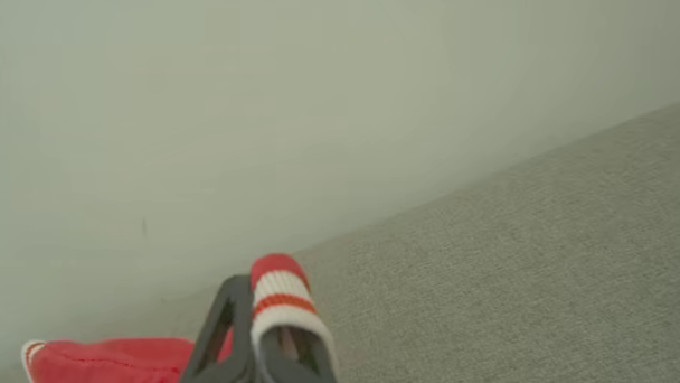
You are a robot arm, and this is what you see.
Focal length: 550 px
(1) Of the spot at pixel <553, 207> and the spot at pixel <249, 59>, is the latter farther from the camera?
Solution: yes
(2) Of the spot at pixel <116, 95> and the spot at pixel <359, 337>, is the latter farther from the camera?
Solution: no
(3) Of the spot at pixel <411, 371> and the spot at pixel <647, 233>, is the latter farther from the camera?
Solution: yes
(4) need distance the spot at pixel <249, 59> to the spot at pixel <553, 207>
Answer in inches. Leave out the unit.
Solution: 10.7
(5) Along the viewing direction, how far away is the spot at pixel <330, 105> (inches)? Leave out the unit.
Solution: 20.0
